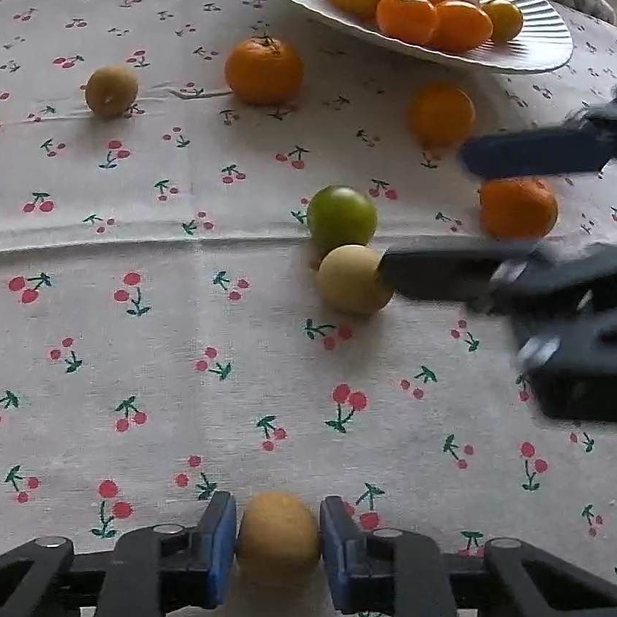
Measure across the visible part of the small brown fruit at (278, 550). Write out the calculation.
True size ≈ 2.7 cm
Edges: (278, 491), (278, 587)
Apparent size = 587 − 491 = 96 px
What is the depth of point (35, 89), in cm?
23.8
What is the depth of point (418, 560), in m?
0.092
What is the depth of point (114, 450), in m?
0.174
